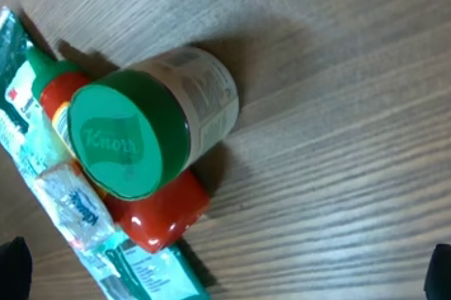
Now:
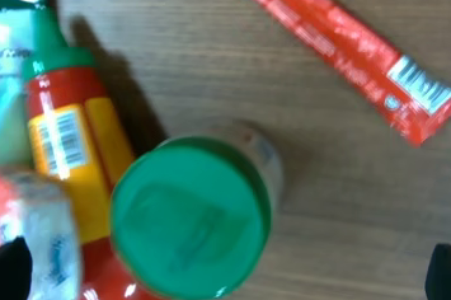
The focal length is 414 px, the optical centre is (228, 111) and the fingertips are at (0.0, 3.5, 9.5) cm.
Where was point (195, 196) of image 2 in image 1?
[103, 118]
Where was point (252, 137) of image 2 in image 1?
[175, 54]
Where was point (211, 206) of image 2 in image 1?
[114, 120]
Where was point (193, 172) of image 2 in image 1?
[96, 103]
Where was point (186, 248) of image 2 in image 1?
[123, 157]
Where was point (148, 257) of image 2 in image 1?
[112, 177]
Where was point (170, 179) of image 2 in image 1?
[88, 115]
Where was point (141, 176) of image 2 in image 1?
[75, 122]
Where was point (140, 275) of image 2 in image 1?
[117, 192]
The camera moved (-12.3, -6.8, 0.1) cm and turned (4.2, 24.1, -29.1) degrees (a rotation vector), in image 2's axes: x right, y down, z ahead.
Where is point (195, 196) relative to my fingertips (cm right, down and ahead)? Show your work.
Same point in image 1: (103, 118)
Lens distortion: small
Corrected for the turn = (103, 118) rotated by (-4.2, -24.1, 29.1) degrees = (-112, 24)
Disparity in x = -112 - 195 = -307 px
Pixels from centre = -112 - 228 = -340 px
Depth = (focal length × move right - pixels from centre × move ahead) / disparity = (414 × (-12.3) - (-340) × 0.1) / (-307) = (-5092.2 - (-34)) / (-307) = -5058.2 / (-307) = 16.5 cm
Right of the camera = (x - centre x) × depth / focal length = (195 - 228) × 16.5 / 414 = -1.3 cm
Down from the camera = (y - centre y) × depth / focal length = (196 - 111) × 16.5 / 414 = 3.4 cm
From the fingertips = (right, down, depth) - fingertips = (-1.3, 3.4, 16.5) - (0.0, 3.5, 9.5) = (-1.3, -0.1, 7.0) cm
Between the fingers? no
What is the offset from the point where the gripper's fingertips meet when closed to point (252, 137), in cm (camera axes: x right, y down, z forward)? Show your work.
Same point in image 1: (175, 54)
Lens distortion: small
Corrected for the turn = (175, 54) rotated by (-4.2, -24.1, 29.1) degrees = (20, 10)
Disparity in x = 20 - 252 = -232 px
Pixels from centre = 20 - 228 = -208 px
Depth = (focal length × move right - pixels from centre × move ahead) / disparity = (414 × (-12.3) - (-208) × 0.1) / (-232) = (-5092.2 - (-20.8)) / (-232) = -5071.4 / (-232) = 21.9 cm
Right of the camera = (x - centre x) × depth / focal length = (252 - 228) × 21.9 / 414 = 1.3 cm
Down from the camera = (y - centre y) × depth / focal length = (137 - 111) × 21.9 / 414 = 1.4 cm
From the fingertips = (right, down, depth) - fingertips = (1.3, 1.4, 21.9) - (0.0, 3.5, 9.5) = (1.3, -2.1, 12.4) cm
Between the fingers? no
